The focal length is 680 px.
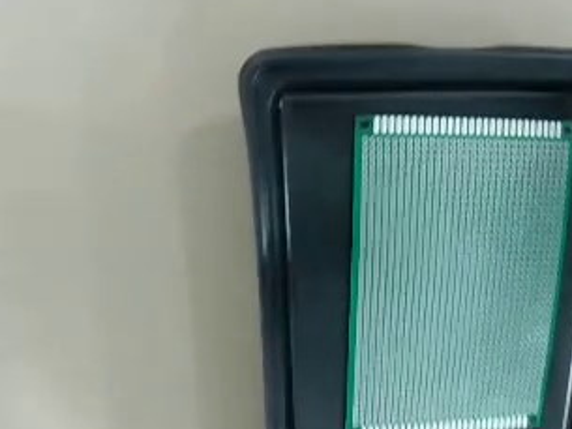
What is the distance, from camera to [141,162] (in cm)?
21.9

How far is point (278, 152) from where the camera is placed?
0.205 metres

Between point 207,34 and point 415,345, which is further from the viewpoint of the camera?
point 415,345

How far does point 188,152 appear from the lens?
21.9 cm

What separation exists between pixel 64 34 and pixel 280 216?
0.092 metres

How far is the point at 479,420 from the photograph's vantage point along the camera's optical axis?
0.248 m

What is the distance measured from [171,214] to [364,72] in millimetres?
80

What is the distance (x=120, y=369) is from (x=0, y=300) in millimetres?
50

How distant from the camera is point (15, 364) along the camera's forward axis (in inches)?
9.05

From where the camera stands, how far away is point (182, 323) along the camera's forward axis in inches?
9.12

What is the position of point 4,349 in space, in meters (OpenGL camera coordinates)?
(-0.103, -0.048, -0.228)

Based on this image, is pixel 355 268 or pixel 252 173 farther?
pixel 355 268

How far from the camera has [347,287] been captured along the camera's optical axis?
0.758ft

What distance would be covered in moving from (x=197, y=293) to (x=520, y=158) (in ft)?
0.397

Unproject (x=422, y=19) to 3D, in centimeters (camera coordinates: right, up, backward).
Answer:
(4.5, 6.5, -21.6)

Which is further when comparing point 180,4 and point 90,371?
point 90,371

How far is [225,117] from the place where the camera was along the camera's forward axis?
0.218 meters
